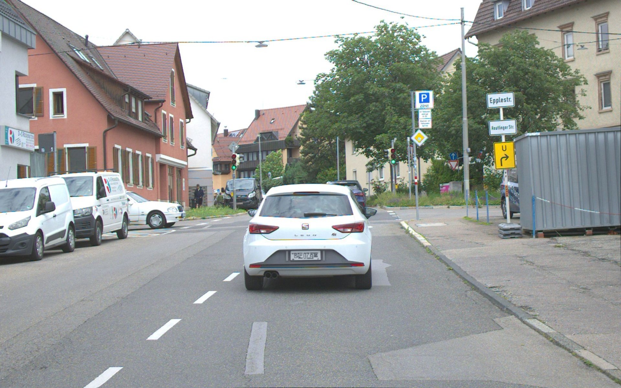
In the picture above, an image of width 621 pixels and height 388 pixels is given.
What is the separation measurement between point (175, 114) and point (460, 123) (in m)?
15.7

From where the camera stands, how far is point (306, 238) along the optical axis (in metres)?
14.0

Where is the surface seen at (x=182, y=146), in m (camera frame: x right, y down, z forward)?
(-6.96, -2.38, 61.33)

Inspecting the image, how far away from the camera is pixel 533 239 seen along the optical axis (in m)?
23.8

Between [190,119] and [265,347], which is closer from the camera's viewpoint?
[265,347]

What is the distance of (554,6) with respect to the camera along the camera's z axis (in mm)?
66475

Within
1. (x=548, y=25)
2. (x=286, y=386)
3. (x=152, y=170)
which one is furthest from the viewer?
(x=548, y=25)

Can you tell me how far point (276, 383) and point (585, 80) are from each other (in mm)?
49776

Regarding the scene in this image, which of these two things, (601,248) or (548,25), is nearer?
(601,248)

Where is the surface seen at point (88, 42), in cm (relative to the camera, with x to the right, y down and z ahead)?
(-1149, -766, 5782)

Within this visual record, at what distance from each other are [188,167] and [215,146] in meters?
13.9

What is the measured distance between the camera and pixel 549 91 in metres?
53.7

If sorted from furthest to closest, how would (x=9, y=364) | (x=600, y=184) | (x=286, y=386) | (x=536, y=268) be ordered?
(x=600, y=184) → (x=536, y=268) → (x=9, y=364) → (x=286, y=386)

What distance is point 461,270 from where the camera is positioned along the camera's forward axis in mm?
17911

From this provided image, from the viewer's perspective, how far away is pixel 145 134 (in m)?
53.5

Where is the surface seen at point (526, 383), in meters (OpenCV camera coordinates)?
(1.64, 1.45, 8.34)

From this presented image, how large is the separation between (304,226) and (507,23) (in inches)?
2344

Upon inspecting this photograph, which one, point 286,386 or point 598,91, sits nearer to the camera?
point 286,386

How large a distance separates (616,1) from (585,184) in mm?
41650

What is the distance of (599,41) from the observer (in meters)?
63.4

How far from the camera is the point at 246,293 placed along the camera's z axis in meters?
15.2

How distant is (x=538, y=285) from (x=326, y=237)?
312cm

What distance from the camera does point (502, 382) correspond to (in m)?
8.39
